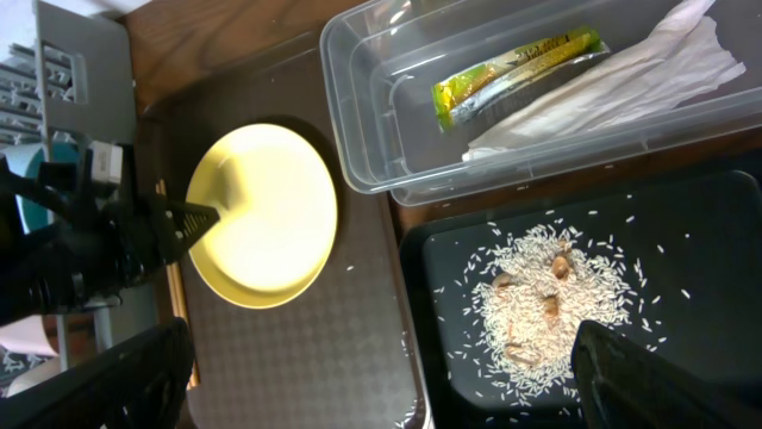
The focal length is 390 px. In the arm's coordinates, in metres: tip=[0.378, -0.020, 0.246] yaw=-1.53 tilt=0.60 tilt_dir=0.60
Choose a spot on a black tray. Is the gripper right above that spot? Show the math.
Black tray: pixel (699, 201)
Where the gripper would land: (479, 272)
Gap right in the picture ≈ 0.157 m
Gap up in the picture ≈ 0.056 m
Picture right, in the arm's axes = (cos(yaw), sin(yaw)) = (cos(-1.53), sin(-1.53)) = (0.041, -0.999)
Picture up, in the arm's axes = (-sin(yaw), cos(yaw)) = (0.999, 0.041)
Move = gap right · picture right + gap up · picture up = 0.157 · (0.041, -0.999) + 0.056 · (0.999, 0.041) = (0.062, -0.155) m
Goal = tip + move = (0.378, -0.020) + (0.062, -0.155) = (0.440, -0.175) m
Distance to move = √(0.062² + (-0.155)²) = 0.167 m
Lined up (within 0.02 m)? 0.167 ≥ 0.02, so no
